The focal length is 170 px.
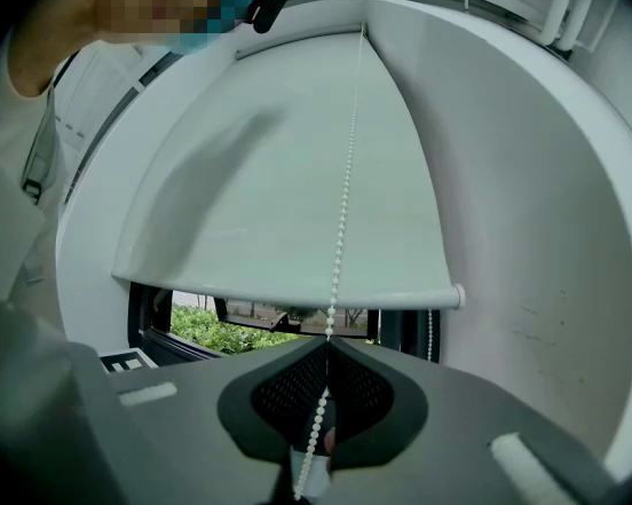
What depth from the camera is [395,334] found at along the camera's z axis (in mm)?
243

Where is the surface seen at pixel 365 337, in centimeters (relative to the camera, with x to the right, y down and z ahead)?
(17.4, 30.3, 56.0)

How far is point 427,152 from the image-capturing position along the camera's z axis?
0.225m

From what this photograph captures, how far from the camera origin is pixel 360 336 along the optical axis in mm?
565

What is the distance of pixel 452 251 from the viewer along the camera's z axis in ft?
0.593

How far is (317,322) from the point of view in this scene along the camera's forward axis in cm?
62.6

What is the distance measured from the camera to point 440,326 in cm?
19.7

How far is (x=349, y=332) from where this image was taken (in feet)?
1.889

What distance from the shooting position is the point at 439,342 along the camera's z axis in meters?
0.191

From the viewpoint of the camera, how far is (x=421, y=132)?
0.233 metres

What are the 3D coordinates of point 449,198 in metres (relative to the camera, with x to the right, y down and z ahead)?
(0.170, -0.071, 0.181)
